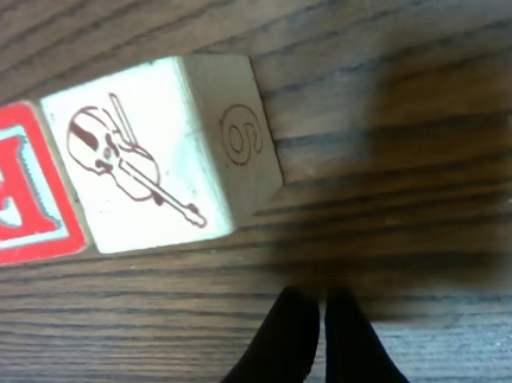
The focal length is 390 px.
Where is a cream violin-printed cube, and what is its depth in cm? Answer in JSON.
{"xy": [159, 132], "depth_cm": 6.2}
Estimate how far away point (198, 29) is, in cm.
8.7
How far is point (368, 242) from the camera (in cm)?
9.0
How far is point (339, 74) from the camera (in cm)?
8.1
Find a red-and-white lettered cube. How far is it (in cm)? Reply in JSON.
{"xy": [4, 177], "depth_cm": 7.2}
